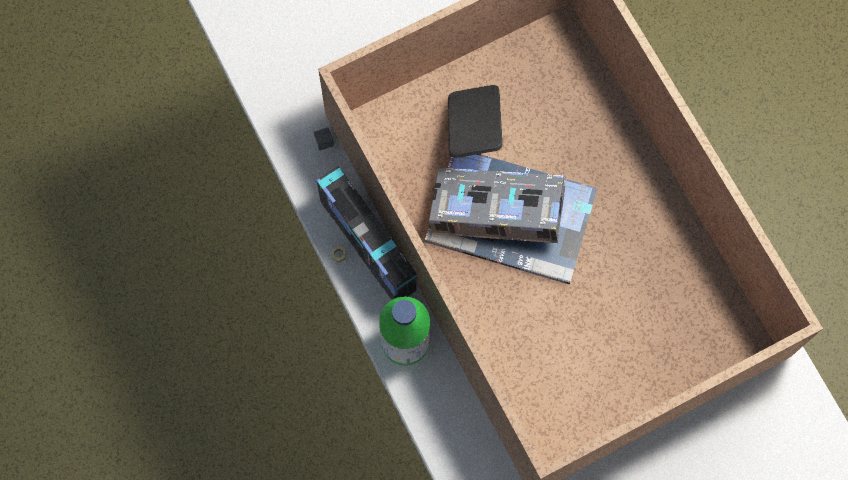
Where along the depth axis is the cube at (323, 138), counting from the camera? around 2.14 meters
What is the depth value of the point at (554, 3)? around 2.19 meters
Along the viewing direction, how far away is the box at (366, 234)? around 2.02 meters
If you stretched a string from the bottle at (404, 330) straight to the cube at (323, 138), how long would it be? around 0.35 meters
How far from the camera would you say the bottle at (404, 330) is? around 1.94 meters
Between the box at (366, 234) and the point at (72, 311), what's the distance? around 1.17 meters
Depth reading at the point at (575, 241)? around 2.11 meters
